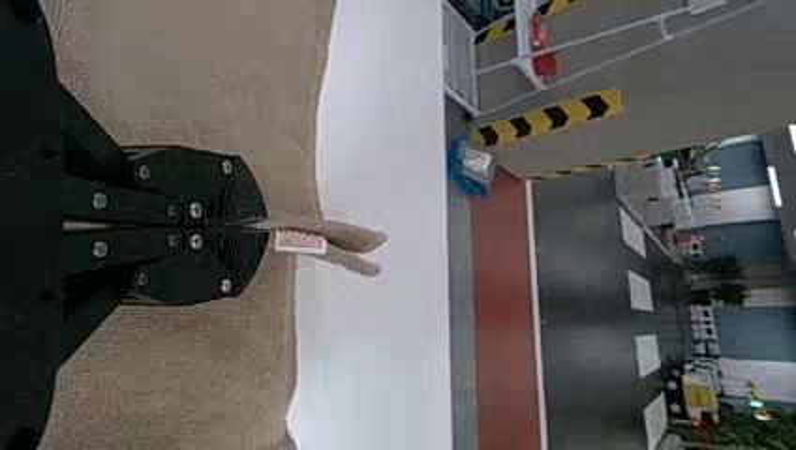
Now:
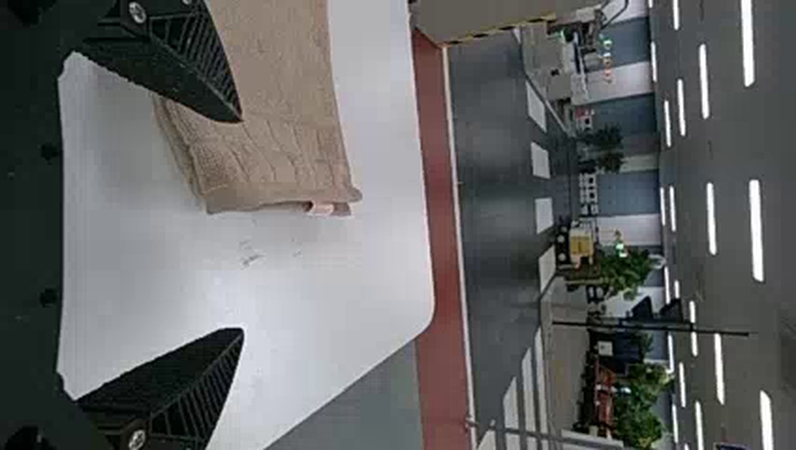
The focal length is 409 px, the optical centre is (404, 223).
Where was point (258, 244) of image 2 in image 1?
out of view
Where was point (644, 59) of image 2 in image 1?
[761, 184]
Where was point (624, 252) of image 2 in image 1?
[763, 413]
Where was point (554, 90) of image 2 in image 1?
[653, 216]
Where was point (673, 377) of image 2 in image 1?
out of view
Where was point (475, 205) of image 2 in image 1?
[558, 342]
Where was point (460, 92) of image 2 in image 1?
[545, 224]
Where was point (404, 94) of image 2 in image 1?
[431, 330]
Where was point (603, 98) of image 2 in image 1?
[713, 223]
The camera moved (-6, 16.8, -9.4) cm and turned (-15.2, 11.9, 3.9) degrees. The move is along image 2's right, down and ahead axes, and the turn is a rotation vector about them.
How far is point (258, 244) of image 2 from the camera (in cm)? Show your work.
In image 1: out of view, so can't triangulate
Depth by eye ~ 30.5 cm
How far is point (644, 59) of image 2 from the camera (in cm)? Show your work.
In image 1: (761, 184)
Lens distortion: small
Without the rotation = (761, 184) rotated by (15.2, -11.9, -3.9) degrees = (643, 63)
Shift in y = 63 - 59 = 4 px, too small to triangulate
Depth by eye ~ 1189.7 cm
